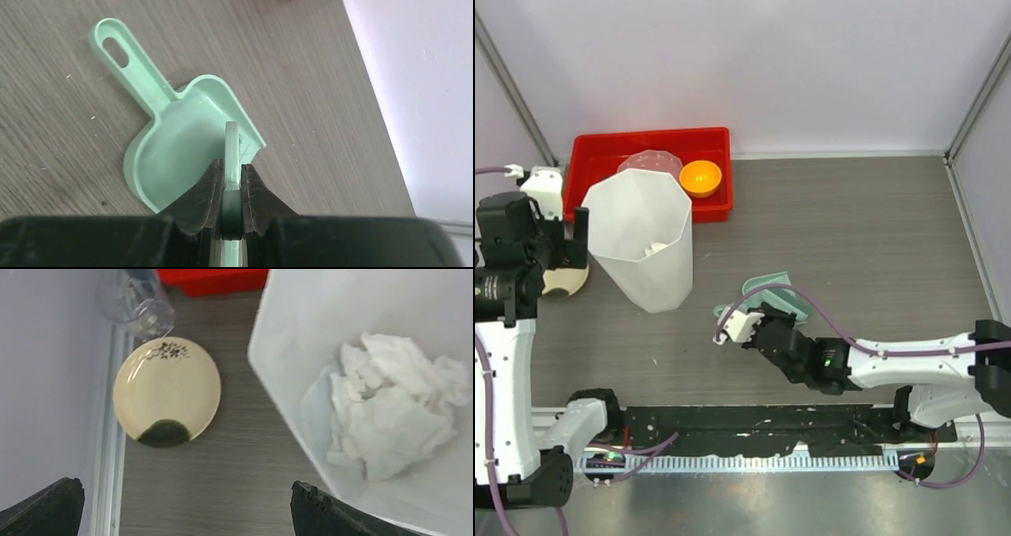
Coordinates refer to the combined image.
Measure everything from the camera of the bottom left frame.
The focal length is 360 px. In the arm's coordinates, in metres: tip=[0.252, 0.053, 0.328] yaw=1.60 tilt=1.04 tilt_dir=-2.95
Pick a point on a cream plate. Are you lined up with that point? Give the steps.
Cream plate: at (168, 387)
Spot straight below the gripper: (256, 492)
Error right in the image ≈ -0.116 m
Error up in the image ≈ 0.143 m
Image right, in the arm's axes = (cos(yaw), sin(yaw)) = (cos(1.60), sin(1.60)) = (-0.029, 1.000)
Image up, in the arm's axes = (-sin(yaw), cos(yaw)) = (-1.000, -0.029)
Move = error right · image right + error up · image up = -0.116 · (-0.029, 1.000) + 0.143 · (-1.000, -0.029) = (-0.140, -0.120) m
Goal = tip + move = (0.252, 0.053) + (-0.140, -0.120) = (0.112, -0.067) m
Length of the move = √((-0.140)² + (-0.120)²) = 0.184 m
Lined up (within 0.02 m)? 0.184 ≥ 0.02, so no
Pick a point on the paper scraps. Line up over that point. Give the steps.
Paper scraps: at (393, 405)
Spot straight below the gripper: (256, 492)
Error right in the image ≈ 0.156 m
Error up in the image ≈ 0.092 m
Image right, in the arm's axes = (cos(yaw), sin(yaw)) = (cos(1.60), sin(1.60)) = (-0.029, 1.000)
Image up, in the arm's axes = (-sin(yaw), cos(yaw)) = (-1.000, -0.029)
Move = error right · image right + error up · image up = 0.156 · (-0.029, 1.000) + 0.092 · (-1.000, -0.029) = (-0.097, 0.153) m
Goal = tip + move = (0.252, 0.053) + (-0.097, 0.153) = (0.155, 0.206) m
Length of the move = √((-0.097)² + 0.153²) = 0.181 m
Lined up before the move (within 0.02 m)? 0.181 ≥ 0.02, so no
